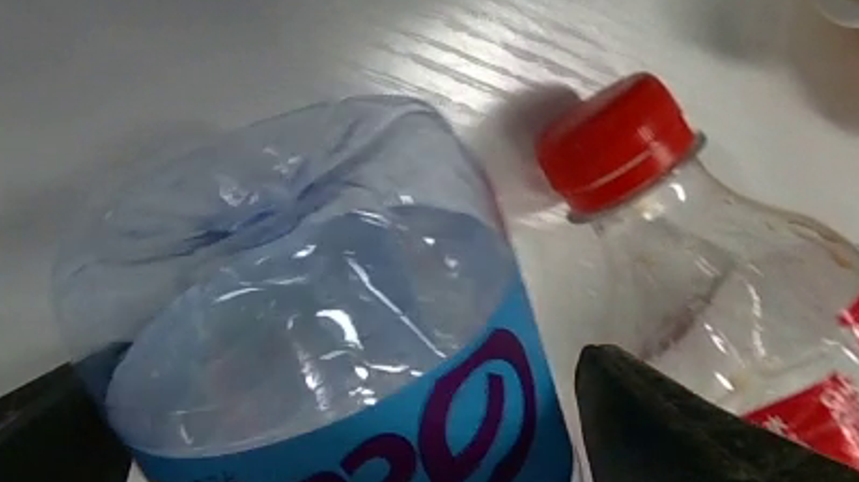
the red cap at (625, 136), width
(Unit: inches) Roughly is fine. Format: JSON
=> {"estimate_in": 1}
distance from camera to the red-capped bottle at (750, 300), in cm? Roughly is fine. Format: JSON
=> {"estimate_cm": 16}
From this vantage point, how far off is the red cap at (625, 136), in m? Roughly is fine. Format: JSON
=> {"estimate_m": 0.16}
